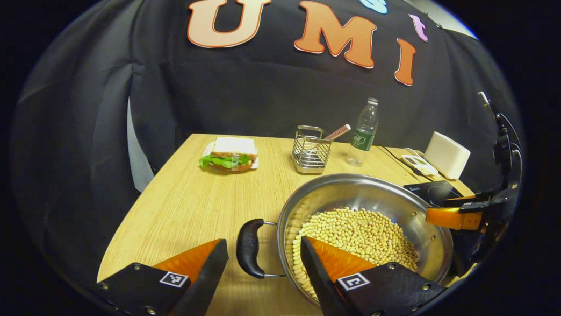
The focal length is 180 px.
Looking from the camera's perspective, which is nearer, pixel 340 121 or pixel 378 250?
pixel 378 250

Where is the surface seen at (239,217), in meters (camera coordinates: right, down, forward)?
(-0.065, 0.110, 0.260)

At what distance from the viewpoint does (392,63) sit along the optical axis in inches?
23.00

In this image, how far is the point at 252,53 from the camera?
0.510 metres

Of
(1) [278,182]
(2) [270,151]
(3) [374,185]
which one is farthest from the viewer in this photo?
(2) [270,151]

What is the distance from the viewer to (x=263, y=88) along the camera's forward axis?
597mm

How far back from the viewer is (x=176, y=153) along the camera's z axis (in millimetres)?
410

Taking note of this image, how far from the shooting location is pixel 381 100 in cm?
68.5

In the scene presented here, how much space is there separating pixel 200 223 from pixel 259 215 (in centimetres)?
9.9

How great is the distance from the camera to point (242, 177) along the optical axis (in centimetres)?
36.5

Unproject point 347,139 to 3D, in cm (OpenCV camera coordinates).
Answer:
(32.1, -10.0, 76.7)

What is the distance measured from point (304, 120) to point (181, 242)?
642mm

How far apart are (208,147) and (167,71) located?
45.8 cm

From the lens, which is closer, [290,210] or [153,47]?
[290,210]

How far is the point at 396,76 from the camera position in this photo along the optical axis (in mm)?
622

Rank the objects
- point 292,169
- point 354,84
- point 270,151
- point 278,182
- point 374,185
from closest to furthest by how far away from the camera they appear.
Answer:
point 374,185 < point 278,182 < point 292,169 < point 270,151 < point 354,84

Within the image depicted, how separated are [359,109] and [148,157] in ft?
3.236

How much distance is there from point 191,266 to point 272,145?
0.489 metres

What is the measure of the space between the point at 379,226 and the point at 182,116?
2.581 ft

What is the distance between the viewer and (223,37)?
456 mm

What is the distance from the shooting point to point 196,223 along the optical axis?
0.225 metres

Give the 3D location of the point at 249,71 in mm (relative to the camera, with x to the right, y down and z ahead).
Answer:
(-107, -361, 553)

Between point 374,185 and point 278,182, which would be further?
point 278,182
